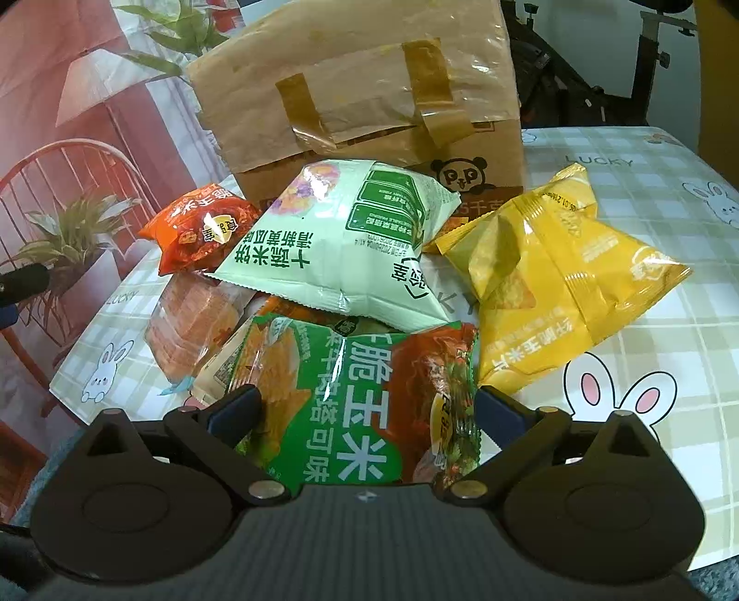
How much is the distance from point 154,101 to the taped brown paper bag at 360,93? Use mm. Answer in a sentence.
Answer: It's about 591 mm.
The dark green chip bag at 360,407 is it farther from camera than the orange bag at 199,230? Reply YES or NO.
Answer: NO.
Can you estimate how far point 506,43 is from the orange bag at 199,230? Use mm. Answer in a sentence.
Answer: It comes to 275 mm.
how far between the yellow bag at 554,287 and the dark green chip bag at 360,407
Use mm. Tell me briefly.
Answer: ~106 mm
Work out how far the pale green bag at 342,241 is from the camera's viewpoint. Use mm. Answer in a sentence.
Answer: That's 188 mm.
How far into the scene is the taped brown paper bag at 360,93, counting from the camera? Use mm. Answer in a sentence.
Answer: I'd estimate 228 mm.
